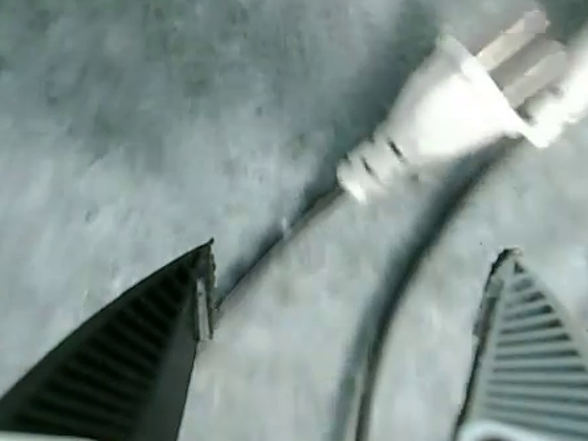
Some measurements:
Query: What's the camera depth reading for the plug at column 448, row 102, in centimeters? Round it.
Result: 14
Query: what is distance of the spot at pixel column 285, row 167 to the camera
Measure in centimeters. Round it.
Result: 15
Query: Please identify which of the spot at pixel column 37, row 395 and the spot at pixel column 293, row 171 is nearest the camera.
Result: spot at pixel column 37, row 395
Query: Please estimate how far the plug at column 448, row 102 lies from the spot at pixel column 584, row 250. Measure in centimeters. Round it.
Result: 6
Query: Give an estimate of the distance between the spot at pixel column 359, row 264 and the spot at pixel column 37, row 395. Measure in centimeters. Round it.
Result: 9
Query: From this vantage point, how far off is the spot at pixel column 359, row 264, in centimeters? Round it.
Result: 15
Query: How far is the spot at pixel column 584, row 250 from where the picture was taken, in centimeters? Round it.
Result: 16
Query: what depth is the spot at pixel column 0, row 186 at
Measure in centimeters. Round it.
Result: 15
